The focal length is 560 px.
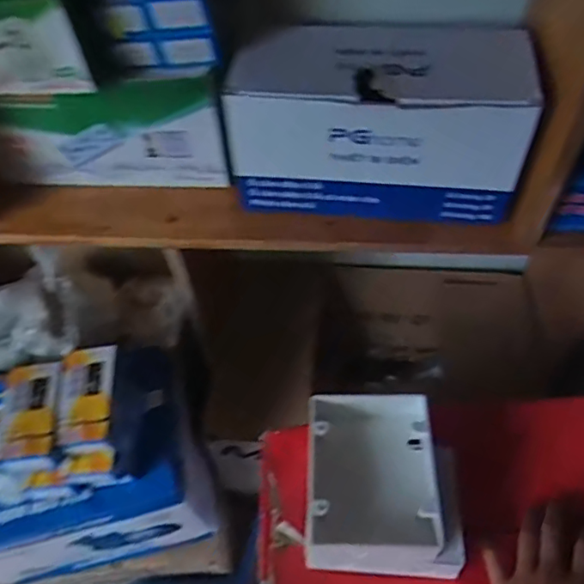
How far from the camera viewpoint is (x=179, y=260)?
25.09 inches

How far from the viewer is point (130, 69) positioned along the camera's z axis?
1.793ft

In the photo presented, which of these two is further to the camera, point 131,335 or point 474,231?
point 131,335

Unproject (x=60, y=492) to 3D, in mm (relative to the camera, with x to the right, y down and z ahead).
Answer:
(-259, 224, 632)

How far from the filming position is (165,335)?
2.892 ft

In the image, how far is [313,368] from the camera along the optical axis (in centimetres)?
85.2

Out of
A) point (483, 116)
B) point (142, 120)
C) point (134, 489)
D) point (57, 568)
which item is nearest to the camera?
point (483, 116)

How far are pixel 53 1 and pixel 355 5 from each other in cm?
33.4

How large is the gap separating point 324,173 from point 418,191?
9.9 cm

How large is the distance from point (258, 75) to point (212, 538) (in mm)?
687

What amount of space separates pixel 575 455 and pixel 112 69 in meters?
0.60

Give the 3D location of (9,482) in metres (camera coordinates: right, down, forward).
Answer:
(-0.307, 0.207, 0.614)

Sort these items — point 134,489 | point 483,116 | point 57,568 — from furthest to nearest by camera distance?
point 57,568, point 134,489, point 483,116

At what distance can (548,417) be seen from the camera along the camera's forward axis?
0.58 meters

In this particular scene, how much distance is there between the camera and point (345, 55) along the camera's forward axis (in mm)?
600

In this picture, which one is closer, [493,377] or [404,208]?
[404,208]

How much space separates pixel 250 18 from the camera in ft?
2.47

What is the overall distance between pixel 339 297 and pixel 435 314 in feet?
0.53

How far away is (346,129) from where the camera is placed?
0.53 metres

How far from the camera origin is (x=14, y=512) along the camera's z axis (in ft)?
2.11

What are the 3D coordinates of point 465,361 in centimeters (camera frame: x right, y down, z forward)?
(26.9, 10.8, 87.2)

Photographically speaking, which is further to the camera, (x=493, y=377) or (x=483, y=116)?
(x=493, y=377)

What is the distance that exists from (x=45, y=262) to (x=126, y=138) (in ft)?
0.95
